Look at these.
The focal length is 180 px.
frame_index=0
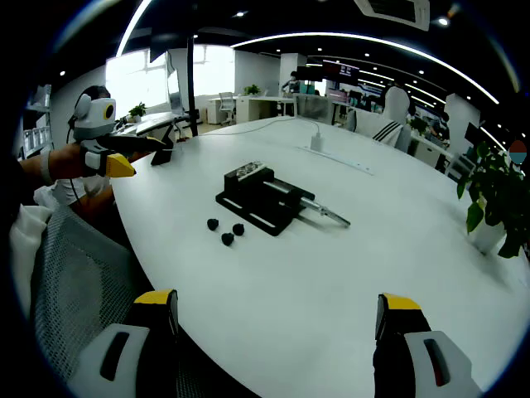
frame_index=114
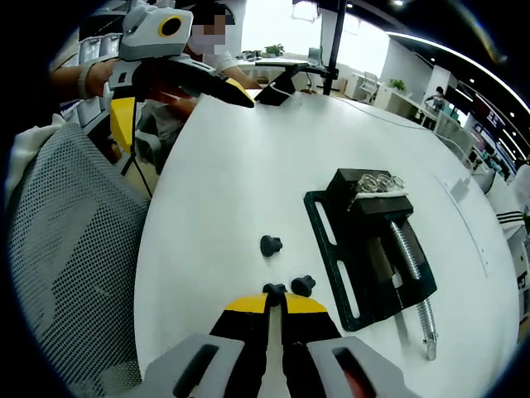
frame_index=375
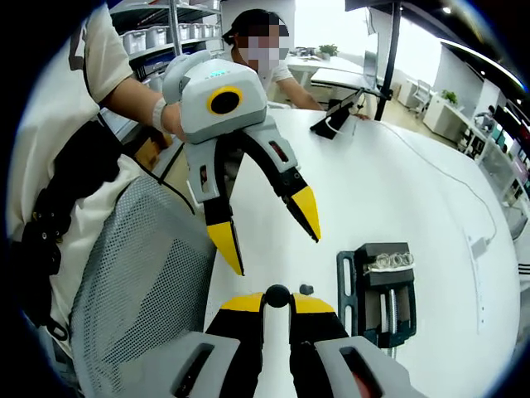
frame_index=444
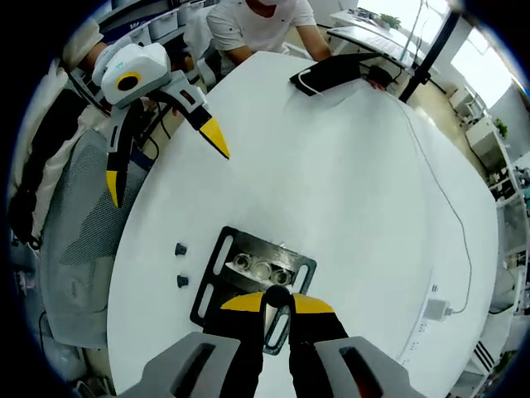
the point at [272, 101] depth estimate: 12.0 in
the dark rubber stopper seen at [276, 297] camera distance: 4.5 in
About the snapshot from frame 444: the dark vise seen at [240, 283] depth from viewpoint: 7.0 in
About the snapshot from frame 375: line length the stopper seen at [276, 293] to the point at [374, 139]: 20.3 in
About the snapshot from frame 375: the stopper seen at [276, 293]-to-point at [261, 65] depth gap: 18.2 in
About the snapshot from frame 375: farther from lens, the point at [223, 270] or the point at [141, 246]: The point at [223, 270]
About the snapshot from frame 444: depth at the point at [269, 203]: 9.8 in
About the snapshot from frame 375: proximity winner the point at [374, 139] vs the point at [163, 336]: The point at [163, 336]
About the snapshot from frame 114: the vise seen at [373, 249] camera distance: 5.3 in
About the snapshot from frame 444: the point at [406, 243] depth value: 9.5 in
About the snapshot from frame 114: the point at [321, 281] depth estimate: 5.6 in
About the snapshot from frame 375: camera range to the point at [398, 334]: 5.3 in
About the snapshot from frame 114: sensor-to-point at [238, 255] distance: 5.9 in
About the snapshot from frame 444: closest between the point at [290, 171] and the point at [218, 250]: The point at [218, 250]
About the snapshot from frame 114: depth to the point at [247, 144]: 10.2 in
